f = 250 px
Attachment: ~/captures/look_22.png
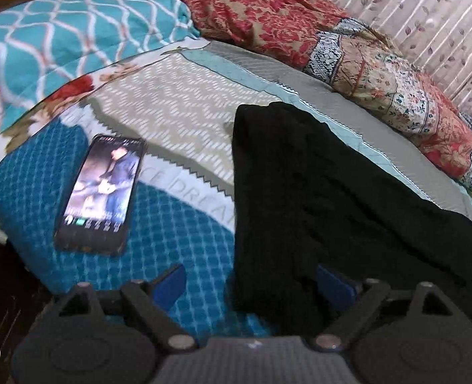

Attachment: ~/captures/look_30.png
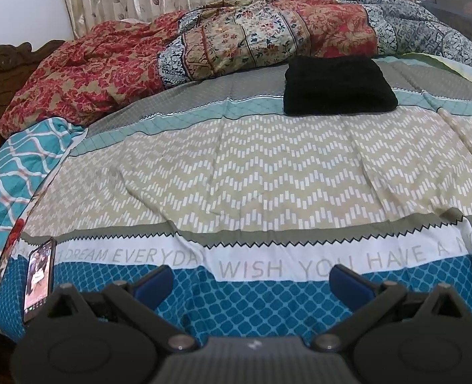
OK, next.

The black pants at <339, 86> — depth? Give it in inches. The black pants at <339, 86> sits about 15.9 inches away.
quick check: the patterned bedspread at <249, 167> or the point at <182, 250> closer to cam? Looks like the point at <182, 250>.
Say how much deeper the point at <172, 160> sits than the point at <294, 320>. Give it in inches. Something like 8.4 inches.
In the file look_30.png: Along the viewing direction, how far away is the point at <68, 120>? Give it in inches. Estimated at 26.7 inches.
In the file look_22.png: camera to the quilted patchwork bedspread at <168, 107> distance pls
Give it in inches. About 14.5 inches.
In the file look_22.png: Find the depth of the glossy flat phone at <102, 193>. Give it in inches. Depth: 9.6 inches.
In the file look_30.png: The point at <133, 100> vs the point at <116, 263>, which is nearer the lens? The nearer one is the point at <116, 263>.
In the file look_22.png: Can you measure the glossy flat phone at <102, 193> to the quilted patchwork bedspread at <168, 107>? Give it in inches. Around 7.4 inches, point to point.
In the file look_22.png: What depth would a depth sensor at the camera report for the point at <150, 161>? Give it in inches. 11.5 inches.
